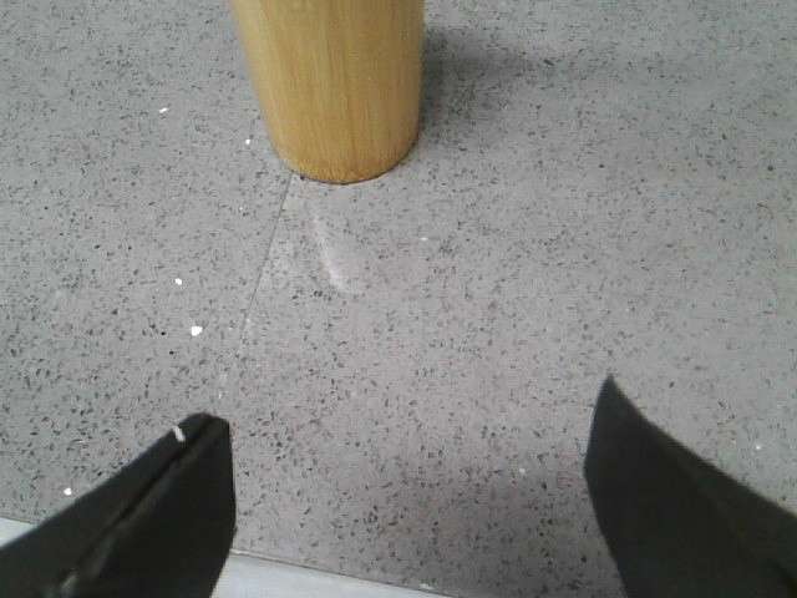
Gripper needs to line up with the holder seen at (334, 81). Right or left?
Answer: left
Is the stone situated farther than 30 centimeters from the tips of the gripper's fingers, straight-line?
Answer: No.
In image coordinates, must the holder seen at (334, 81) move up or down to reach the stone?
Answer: down
